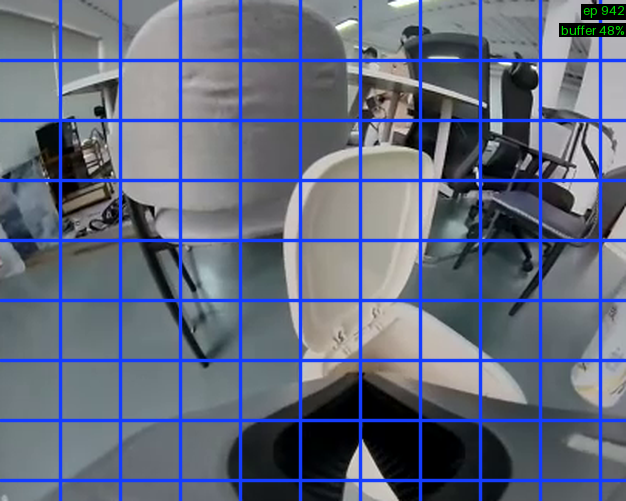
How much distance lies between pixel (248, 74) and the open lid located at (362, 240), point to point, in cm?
21.4 cm

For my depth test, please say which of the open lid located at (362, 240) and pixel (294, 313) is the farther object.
the open lid located at (362, 240)

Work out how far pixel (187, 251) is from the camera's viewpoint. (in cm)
110.5 cm

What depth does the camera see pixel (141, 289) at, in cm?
90.0 cm

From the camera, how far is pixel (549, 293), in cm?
82.4 cm

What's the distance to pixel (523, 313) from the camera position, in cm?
74.2 cm

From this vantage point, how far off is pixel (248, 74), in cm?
21.5 cm

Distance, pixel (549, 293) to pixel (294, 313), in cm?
138.3 cm

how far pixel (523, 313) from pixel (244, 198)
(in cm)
113.1 cm

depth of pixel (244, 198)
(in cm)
33.8 cm

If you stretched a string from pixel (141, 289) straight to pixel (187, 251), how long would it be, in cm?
28.3 cm

